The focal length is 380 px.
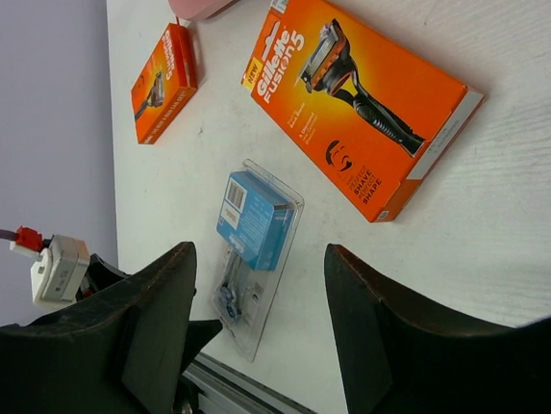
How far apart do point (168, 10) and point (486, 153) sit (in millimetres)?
508

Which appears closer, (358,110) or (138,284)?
(138,284)

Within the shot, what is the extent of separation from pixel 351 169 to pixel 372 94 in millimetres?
51

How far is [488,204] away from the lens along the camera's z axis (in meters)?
0.216

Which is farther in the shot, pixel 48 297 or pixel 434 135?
pixel 48 297

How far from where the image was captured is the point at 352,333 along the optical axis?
0.103 metres

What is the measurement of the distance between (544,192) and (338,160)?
4.77 inches

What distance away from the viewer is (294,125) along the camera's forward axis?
0.996ft

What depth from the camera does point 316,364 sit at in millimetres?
330

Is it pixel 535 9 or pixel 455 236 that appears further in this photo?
pixel 455 236

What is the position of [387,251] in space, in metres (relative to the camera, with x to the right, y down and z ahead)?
(0.078, 0.031, 0.270)

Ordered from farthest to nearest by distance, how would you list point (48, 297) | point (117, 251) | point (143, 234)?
point (117, 251) > point (143, 234) > point (48, 297)

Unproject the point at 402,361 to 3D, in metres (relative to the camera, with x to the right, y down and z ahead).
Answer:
(0.022, 0.027, 0.067)

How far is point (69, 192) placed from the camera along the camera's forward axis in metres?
0.776

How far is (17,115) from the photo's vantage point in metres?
0.722

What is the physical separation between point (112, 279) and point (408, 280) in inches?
10.86

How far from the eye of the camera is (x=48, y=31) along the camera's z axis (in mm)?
764

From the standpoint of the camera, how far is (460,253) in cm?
23.0

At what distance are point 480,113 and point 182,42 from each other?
388mm

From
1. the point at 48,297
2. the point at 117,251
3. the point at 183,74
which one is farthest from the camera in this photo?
the point at 117,251

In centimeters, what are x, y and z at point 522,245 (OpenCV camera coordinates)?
(13.0, 2.0, 20.4)

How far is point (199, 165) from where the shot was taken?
1.602ft
